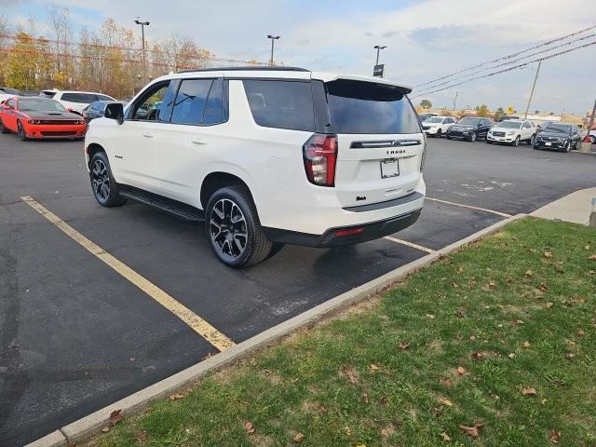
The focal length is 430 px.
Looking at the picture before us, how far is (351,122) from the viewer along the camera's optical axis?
3.86 metres

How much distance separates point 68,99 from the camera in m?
20.8

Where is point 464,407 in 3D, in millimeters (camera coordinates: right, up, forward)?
(1018, -1126, 2613)

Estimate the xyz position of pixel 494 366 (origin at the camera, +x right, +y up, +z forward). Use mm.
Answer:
(1386, -1010, 3018)

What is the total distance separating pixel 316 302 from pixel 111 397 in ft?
6.39

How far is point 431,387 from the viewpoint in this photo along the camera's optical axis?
9.07 ft

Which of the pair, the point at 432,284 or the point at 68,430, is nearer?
the point at 68,430

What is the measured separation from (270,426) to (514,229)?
5.40m

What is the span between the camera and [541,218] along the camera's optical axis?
23.9ft

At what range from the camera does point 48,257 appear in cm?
464

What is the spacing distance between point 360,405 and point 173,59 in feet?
185

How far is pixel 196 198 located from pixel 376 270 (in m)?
2.20

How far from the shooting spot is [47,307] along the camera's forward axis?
3.60m

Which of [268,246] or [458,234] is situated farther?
[458,234]

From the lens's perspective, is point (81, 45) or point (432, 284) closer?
point (432, 284)

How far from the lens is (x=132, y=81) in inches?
1927

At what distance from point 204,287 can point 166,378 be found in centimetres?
145

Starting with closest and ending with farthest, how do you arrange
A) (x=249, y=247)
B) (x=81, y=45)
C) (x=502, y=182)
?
1. (x=249, y=247)
2. (x=502, y=182)
3. (x=81, y=45)

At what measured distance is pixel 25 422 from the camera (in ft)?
7.79

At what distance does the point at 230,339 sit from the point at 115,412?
1068 millimetres

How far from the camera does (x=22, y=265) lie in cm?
438

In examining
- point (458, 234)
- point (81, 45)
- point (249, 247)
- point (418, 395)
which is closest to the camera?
point (418, 395)

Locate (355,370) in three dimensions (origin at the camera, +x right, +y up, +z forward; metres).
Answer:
(0.39, -1.00, 2.90)
